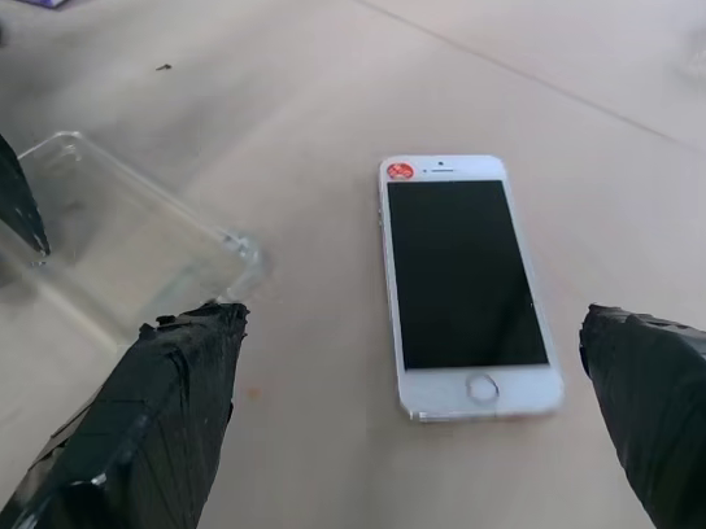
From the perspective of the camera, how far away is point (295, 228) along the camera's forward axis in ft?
0.691

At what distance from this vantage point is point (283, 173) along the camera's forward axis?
9.05 inches

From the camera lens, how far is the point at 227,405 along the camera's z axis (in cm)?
9.4

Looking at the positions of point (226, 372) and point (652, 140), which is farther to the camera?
point (652, 140)

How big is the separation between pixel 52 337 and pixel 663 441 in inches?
7.38

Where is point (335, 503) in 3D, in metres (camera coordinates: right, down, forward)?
(-0.005, 0.069, 0.145)

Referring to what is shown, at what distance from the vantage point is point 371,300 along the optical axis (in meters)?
0.191

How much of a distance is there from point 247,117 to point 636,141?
189 millimetres

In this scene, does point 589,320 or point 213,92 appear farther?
point 213,92

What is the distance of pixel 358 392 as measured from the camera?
169mm

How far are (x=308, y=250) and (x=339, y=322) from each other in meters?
0.035

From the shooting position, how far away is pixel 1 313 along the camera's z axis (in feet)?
0.617

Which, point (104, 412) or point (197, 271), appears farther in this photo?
point (197, 271)

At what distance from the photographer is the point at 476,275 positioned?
0.193 m

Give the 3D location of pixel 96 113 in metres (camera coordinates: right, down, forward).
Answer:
(-0.126, -0.074, 0.254)

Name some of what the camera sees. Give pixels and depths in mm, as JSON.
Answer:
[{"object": "phone", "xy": [463, 282], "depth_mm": 190}, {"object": "case", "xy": [134, 244], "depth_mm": 205}]

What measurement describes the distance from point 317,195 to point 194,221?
0.052 metres

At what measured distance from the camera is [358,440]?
6.22 inches
